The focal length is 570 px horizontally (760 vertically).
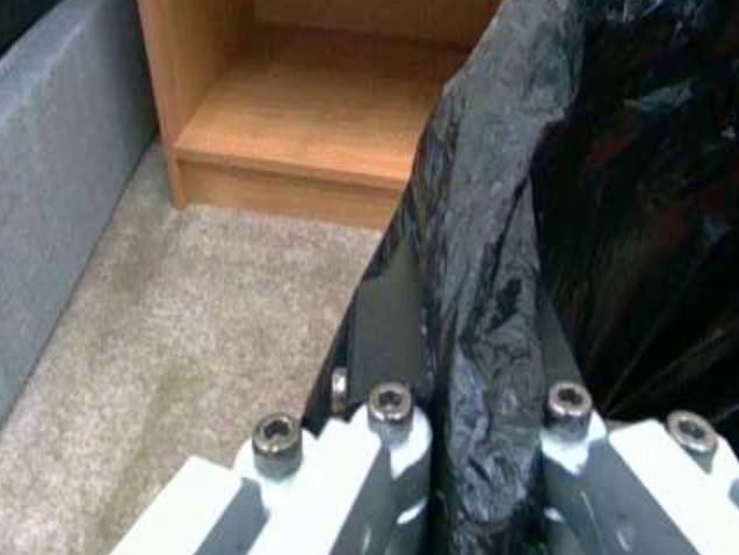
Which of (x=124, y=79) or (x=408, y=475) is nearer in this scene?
(x=408, y=475)

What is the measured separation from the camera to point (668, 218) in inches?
7.59

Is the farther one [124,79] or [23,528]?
[124,79]

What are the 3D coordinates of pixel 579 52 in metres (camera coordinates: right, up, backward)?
(0.053, 0.043, -0.141)

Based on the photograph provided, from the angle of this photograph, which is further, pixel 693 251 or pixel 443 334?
pixel 693 251

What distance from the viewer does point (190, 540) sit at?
7.4 cm

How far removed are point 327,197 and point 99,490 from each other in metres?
0.347

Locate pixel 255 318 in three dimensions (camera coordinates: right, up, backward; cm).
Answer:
(-12.3, -3.3, -62.2)

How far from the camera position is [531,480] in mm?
91

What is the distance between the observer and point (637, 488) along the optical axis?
77 millimetres

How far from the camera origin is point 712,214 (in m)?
0.189

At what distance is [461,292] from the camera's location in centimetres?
10.4

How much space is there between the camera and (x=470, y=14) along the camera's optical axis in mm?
855

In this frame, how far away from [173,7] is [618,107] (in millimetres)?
608

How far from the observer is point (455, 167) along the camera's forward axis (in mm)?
118

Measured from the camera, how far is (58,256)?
23.69 inches

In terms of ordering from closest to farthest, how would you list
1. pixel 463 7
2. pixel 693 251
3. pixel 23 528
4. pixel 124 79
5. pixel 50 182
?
1. pixel 693 251
2. pixel 23 528
3. pixel 50 182
4. pixel 124 79
5. pixel 463 7

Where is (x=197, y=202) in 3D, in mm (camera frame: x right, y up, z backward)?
(-221, 73, -740)

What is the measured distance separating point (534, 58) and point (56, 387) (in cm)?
56.4

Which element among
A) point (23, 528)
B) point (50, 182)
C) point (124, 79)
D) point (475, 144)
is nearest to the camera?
point (475, 144)

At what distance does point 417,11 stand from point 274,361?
496 millimetres
